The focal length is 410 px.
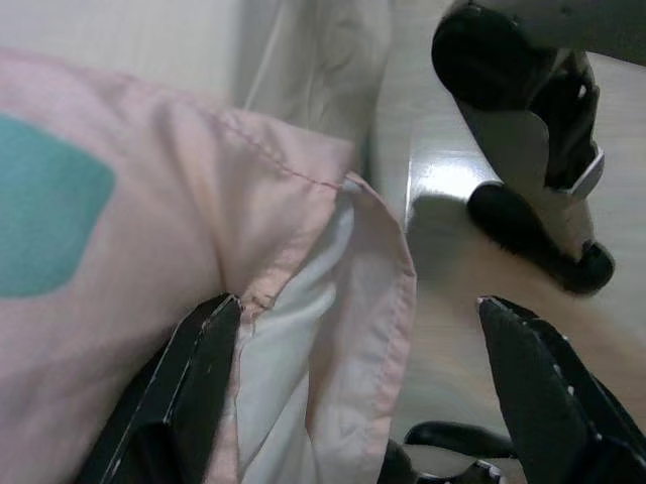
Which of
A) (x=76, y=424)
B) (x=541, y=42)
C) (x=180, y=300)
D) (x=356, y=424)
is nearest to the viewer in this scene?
(x=76, y=424)

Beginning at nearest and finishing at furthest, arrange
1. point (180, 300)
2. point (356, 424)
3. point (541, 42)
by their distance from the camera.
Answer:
point (180, 300) → point (356, 424) → point (541, 42)

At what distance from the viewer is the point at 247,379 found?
0.11 metres

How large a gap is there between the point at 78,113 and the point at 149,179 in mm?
22

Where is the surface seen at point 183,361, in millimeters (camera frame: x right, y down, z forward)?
(-26, 22, 75)

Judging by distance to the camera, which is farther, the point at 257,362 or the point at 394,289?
the point at 394,289

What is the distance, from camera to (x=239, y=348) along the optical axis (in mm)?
110

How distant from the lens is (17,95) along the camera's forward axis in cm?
8.6

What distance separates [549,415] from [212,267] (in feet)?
0.27

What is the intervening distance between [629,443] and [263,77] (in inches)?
8.04

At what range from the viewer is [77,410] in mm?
71

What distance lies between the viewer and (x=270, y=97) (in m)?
0.22

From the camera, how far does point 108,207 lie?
8.4 cm

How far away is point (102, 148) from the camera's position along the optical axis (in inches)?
3.67

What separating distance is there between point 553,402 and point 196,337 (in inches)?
2.73

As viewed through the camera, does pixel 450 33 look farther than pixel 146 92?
Yes

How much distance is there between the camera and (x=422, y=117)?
0.71m

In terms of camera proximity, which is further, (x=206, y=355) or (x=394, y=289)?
(x=394, y=289)

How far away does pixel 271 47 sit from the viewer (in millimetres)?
217

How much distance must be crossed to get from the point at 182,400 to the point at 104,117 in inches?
2.79

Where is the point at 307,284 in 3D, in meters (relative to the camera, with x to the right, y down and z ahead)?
(-0.005, 0.014, 0.135)

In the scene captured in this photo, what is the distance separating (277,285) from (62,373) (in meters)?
0.07

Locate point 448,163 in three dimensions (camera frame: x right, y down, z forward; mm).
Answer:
(211, -130, 685)
